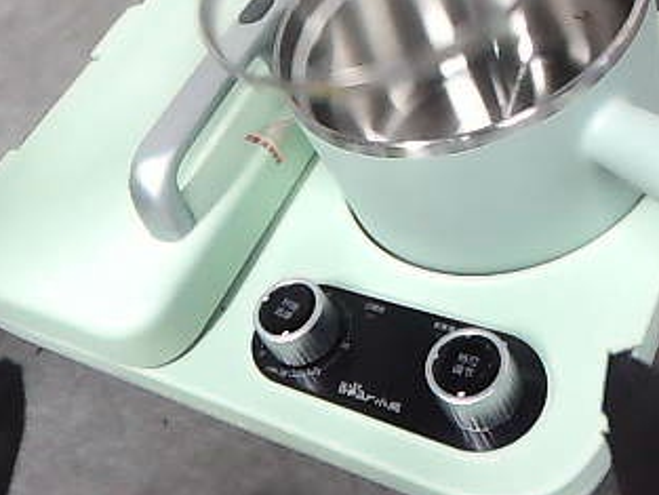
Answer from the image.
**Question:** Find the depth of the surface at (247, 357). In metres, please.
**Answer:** 0.427 metres

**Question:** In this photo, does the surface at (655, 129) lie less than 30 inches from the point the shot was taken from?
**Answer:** yes

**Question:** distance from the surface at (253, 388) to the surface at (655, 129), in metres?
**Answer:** 0.197 metres

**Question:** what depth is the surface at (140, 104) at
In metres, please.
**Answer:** 0.516 metres

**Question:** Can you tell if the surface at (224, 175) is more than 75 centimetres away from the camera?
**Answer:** no

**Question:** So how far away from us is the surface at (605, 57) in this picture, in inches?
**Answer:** 13.2 inches

